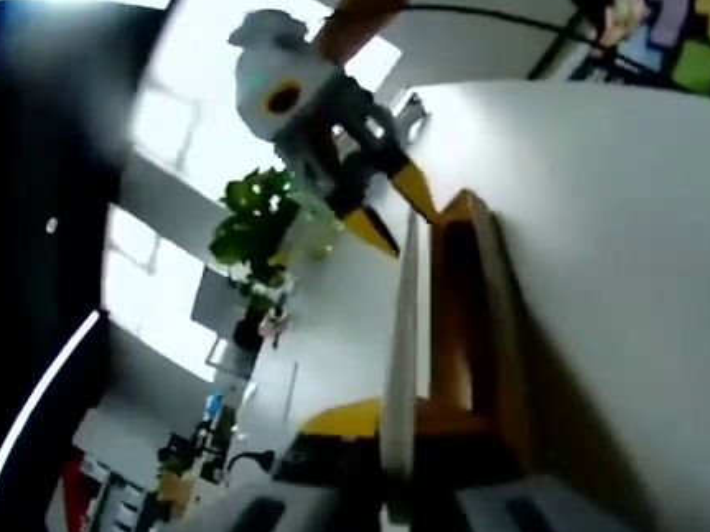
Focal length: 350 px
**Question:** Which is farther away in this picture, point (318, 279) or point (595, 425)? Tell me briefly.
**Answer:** I'd go with point (318, 279).

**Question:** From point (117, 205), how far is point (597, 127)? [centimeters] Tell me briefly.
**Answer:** I get 372.0cm.

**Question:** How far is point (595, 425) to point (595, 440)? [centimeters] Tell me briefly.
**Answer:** ~0.6cm

